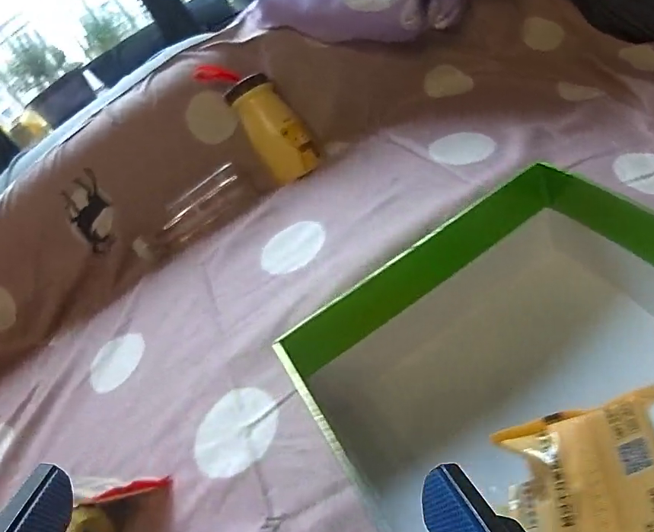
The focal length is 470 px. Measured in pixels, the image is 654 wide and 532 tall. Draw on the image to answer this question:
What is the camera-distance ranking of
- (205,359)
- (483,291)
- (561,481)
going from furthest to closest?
(205,359), (483,291), (561,481)

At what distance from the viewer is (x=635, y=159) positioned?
357 millimetres

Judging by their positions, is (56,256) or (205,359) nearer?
(205,359)

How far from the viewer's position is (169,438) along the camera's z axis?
321 mm

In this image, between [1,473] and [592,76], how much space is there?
0.812 m

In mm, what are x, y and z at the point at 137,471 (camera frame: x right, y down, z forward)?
(-140, 153, 307)

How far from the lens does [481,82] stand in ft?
1.877

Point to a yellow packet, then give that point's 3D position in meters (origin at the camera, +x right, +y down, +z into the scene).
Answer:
[611,488], at (0.111, 0.076, 0.139)

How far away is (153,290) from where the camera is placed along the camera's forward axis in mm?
494

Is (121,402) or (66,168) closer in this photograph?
(121,402)

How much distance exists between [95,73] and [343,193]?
1.018 metres

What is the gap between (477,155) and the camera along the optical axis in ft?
1.427

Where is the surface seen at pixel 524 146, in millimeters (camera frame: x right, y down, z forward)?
(194, -120, 420)

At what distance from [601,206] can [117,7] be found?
1260mm

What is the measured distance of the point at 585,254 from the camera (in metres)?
0.278

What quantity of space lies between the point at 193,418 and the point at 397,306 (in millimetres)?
177

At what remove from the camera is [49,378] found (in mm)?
452

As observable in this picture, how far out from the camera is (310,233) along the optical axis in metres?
0.444
